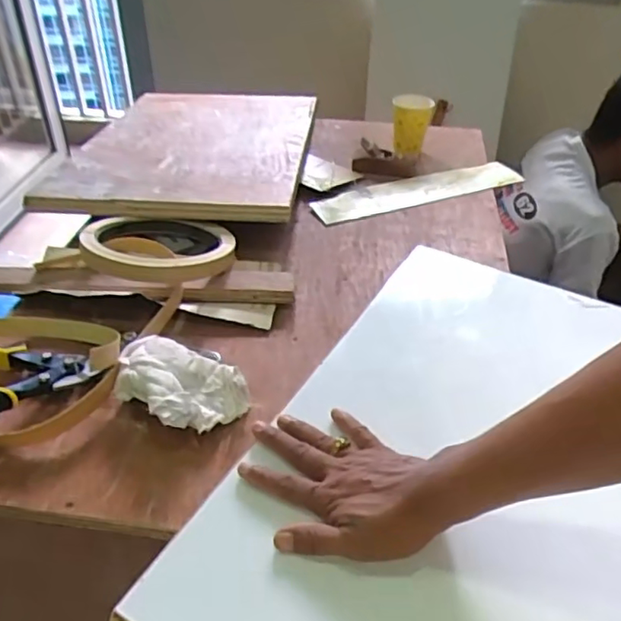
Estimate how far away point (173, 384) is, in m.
0.580
